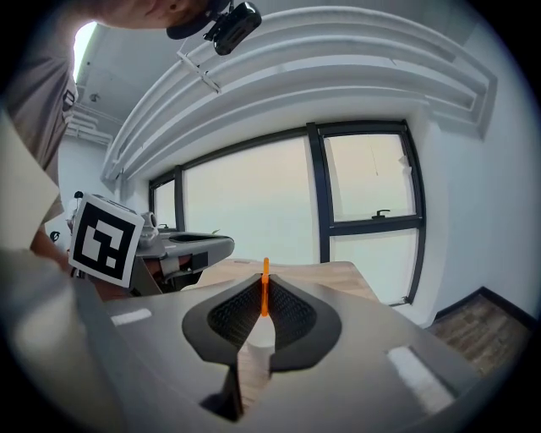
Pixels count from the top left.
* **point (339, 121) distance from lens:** 33.4 inches
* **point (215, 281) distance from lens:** 22.2 inches
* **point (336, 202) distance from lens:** 36.6 inches
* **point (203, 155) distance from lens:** 50.1 inches
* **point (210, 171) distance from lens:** 51.7 inches
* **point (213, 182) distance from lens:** 51.1 inches
